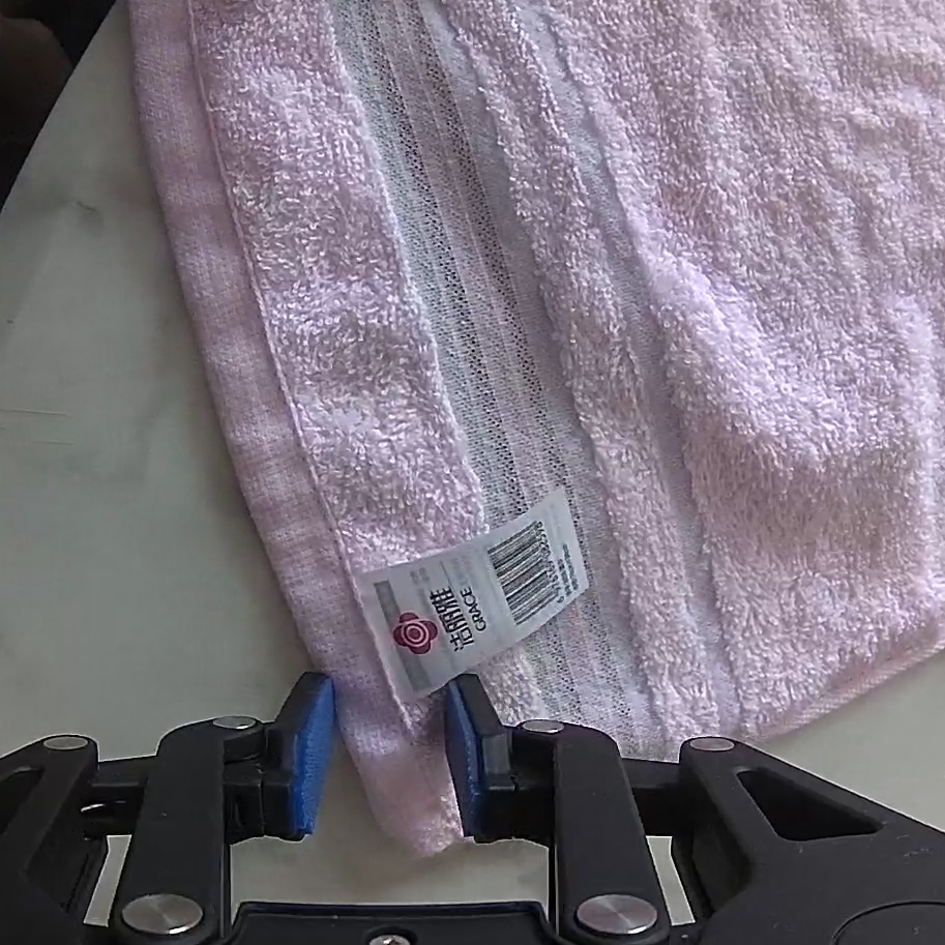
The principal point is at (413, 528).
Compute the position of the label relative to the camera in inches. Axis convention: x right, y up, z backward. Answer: (0.4, -0.9, -6.1)
